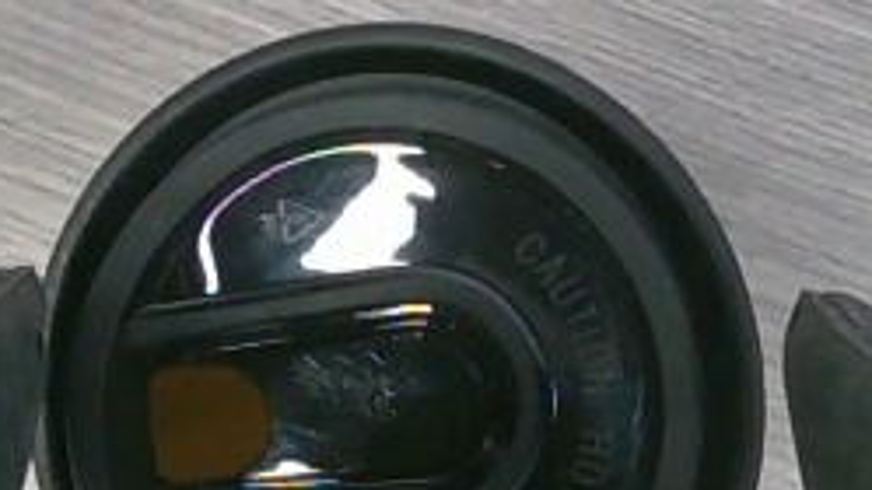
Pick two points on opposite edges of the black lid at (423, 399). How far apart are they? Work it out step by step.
Physical span ≈ 8.0 cm
Opposite edges: (50, 399), (758, 399)
Span in the image = 758 - 50 = 708 px
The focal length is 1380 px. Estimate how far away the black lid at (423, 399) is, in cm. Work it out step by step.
Distance = focal length * physical span / span in the image = 1380 * 8.0 / 708 = 15.6 cm
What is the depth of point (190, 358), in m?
0.151
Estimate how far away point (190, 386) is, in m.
0.151
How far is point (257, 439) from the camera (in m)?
0.150
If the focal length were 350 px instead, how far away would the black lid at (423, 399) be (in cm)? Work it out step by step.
Distance = focal length * physical span / span in the image = 350 * 8.0 / 708 = 4.0 cm
